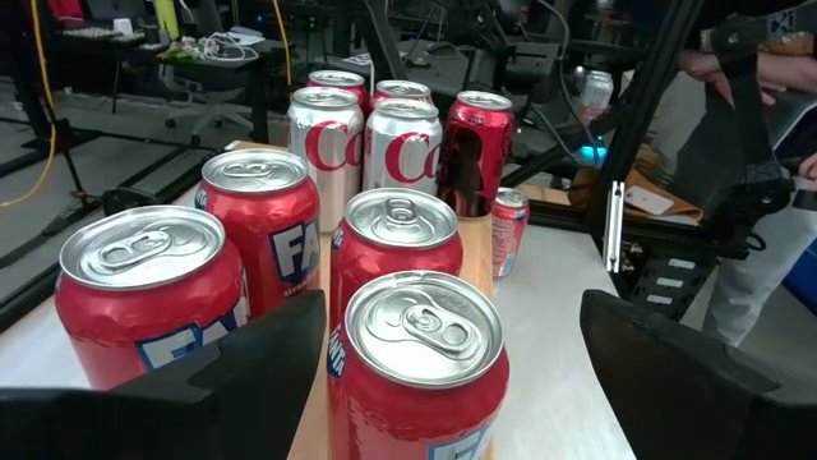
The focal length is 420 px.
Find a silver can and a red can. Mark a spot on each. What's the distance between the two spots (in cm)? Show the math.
Silver can: pixel (324, 115), depth ~ 32.9 cm
Red can: pixel (396, 235), depth ~ 18.5 cm
Offset in the image plane ~ 11.4 cm
Depth offset = 32.9 - 18.5 = 14.4 cm
Total distance = sqrt(offset in the image plane**2 + depth offset**2) = sqrt(11.4**2 + 14.4**2) = 18.4 cm
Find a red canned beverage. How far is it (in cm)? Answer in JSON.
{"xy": [148, 294], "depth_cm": 14.2}
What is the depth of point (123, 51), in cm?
200.8
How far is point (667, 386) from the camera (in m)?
0.073
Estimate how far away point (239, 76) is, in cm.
215.0
